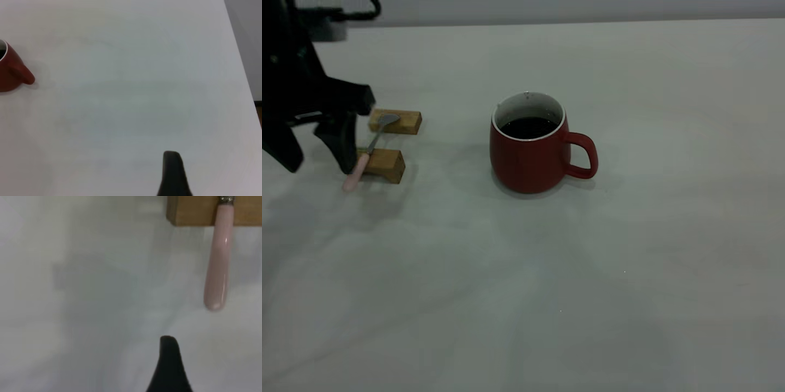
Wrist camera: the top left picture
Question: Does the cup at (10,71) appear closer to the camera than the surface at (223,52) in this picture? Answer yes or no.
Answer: yes

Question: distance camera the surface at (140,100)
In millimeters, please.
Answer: 536 mm

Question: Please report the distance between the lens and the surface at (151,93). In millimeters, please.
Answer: 546 mm

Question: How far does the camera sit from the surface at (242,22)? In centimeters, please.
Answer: 90 cm

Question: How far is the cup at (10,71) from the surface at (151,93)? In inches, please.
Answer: 12 in

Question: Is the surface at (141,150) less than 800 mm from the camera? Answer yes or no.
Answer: yes

